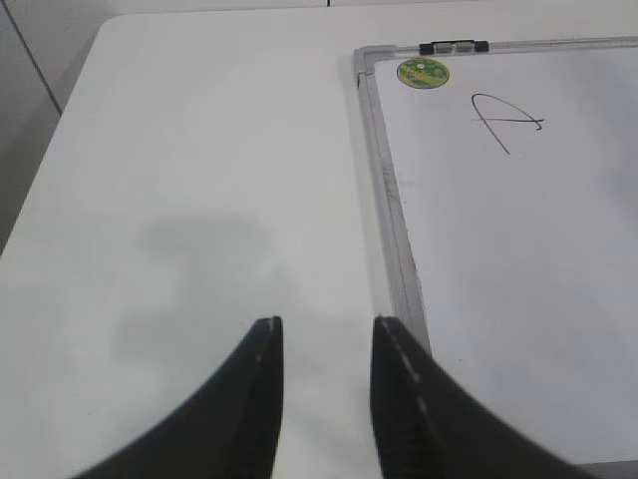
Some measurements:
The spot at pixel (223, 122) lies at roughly 0.493 meters from the camera.
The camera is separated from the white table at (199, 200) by 0.426 meters.
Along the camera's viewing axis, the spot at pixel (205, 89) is 0.529 meters out.
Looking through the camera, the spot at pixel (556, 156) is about 0.453 meters away.
